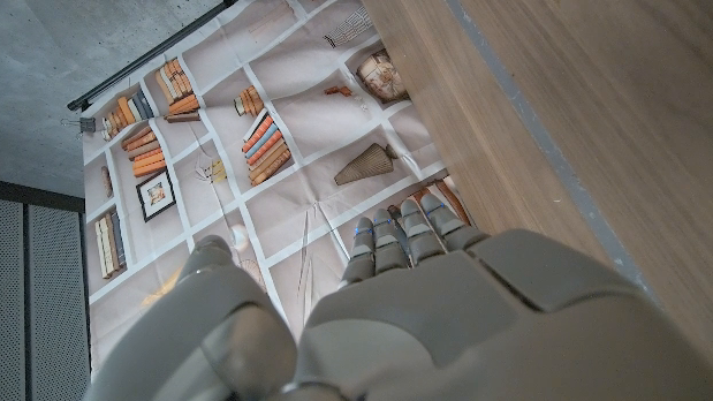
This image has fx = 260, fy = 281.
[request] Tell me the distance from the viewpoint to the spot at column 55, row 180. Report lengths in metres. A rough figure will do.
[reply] 1.10 metres
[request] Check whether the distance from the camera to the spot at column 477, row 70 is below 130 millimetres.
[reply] no
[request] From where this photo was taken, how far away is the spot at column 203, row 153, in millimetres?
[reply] 627 millimetres
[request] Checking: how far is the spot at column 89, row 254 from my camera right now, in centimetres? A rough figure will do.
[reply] 62 centimetres
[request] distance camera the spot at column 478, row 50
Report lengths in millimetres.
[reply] 269 millimetres
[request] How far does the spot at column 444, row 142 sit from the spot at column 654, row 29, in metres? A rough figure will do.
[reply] 0.33 metres
